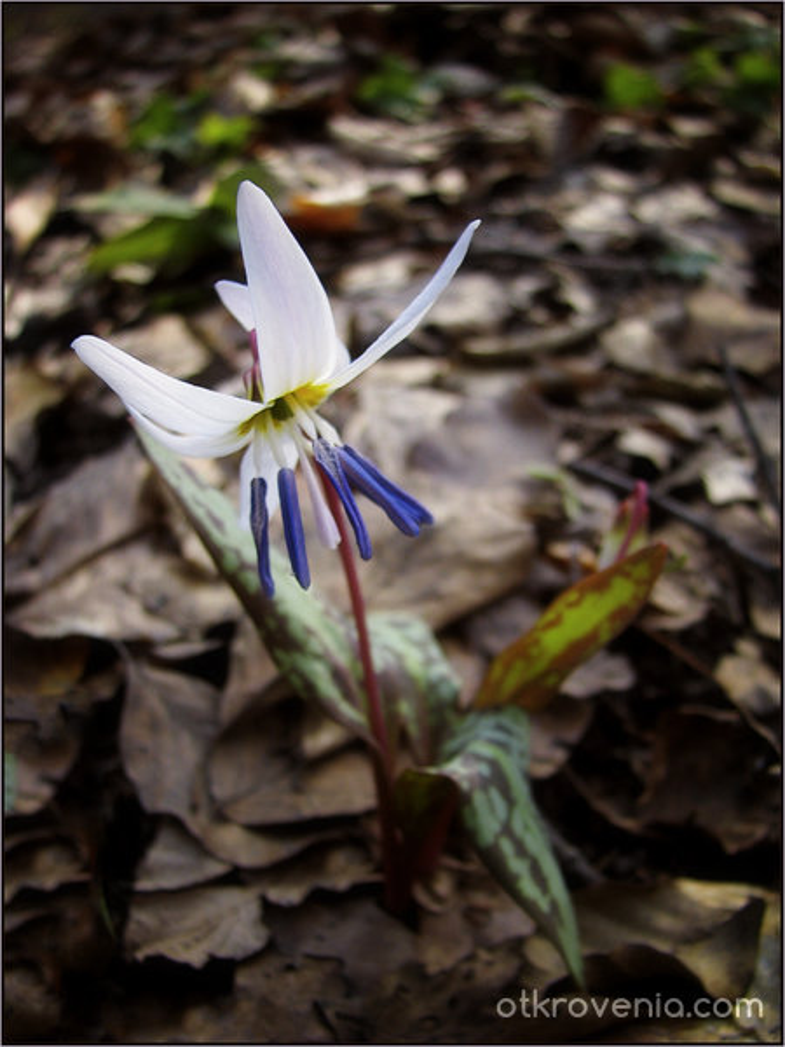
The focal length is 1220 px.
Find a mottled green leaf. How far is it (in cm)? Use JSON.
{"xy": [281, 615], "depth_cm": 21.7}
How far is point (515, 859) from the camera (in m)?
0.204
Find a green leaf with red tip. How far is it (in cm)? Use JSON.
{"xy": [571, 632], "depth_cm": 21.9}
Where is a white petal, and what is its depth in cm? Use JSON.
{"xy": [283, 299], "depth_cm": 17.3}
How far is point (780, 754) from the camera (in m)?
0.245
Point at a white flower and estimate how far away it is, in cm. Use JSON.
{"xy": [276, 391], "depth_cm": 18.3}
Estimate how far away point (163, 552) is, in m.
0.291
